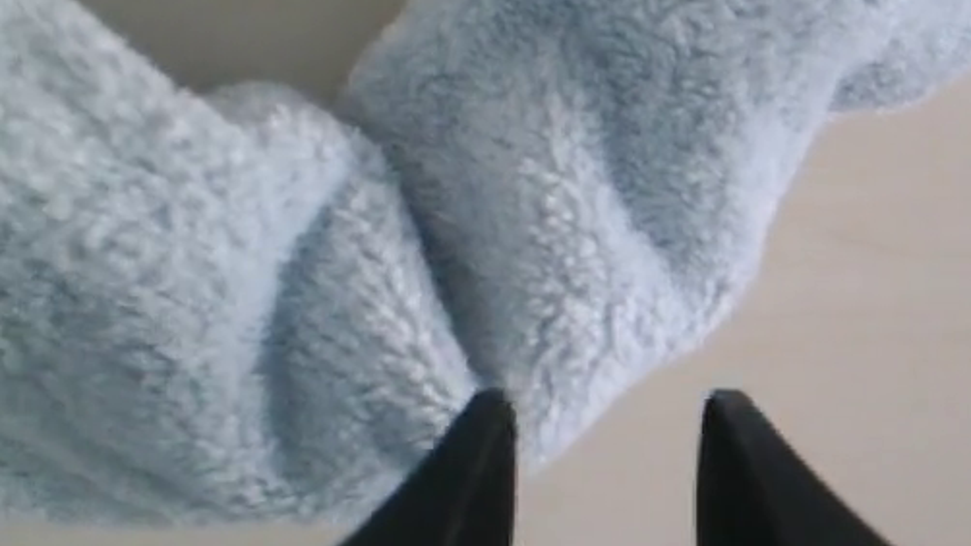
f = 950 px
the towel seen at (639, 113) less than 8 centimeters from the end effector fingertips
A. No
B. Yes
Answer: B
